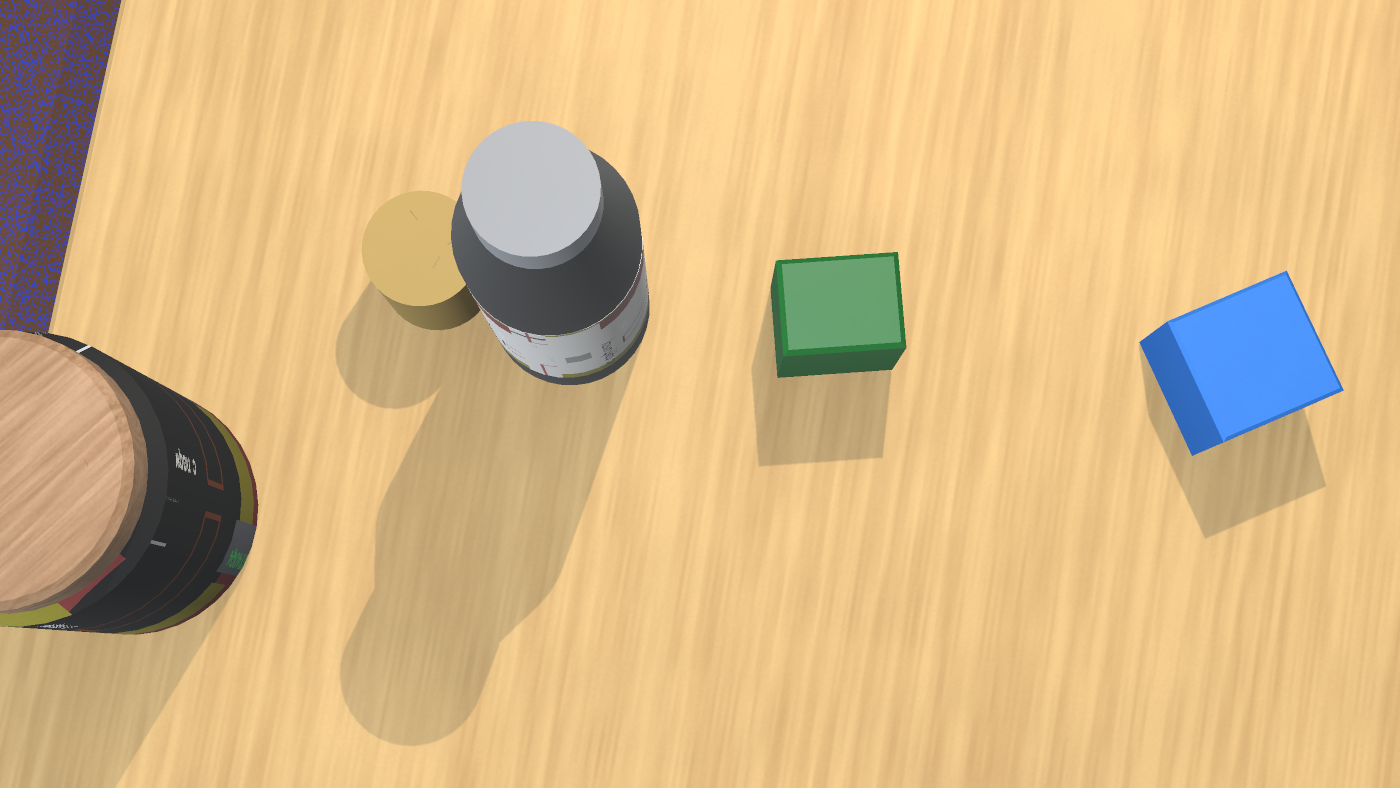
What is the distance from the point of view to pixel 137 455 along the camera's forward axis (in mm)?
437

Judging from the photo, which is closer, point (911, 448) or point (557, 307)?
point (557, 307)

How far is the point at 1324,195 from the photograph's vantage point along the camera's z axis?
564 millimetres

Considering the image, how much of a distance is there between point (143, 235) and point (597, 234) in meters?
0.18

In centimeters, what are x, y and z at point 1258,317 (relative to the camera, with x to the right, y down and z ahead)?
(14.9, -2.0, 52.3)

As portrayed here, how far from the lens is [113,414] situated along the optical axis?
43.3 cm

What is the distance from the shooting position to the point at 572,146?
42.3 centimetres

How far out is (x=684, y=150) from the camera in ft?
1.86

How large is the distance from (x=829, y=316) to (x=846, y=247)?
0.05 metres

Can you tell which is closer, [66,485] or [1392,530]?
[66,485]

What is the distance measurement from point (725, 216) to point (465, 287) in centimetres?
8.3

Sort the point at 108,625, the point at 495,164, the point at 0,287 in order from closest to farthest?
the point at 495,164
the point at 108,625
the point at 0,287

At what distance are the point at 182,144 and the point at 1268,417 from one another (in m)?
0.31

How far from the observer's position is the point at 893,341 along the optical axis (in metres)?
0.52

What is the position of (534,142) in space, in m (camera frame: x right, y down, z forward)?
(-0.036, -0.054, 0.423)

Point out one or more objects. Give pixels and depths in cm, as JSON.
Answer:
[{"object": "block", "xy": [1240, 363], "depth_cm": 52.2}]

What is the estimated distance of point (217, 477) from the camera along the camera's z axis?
500 millimetres

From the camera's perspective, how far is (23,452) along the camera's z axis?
432 millimetres
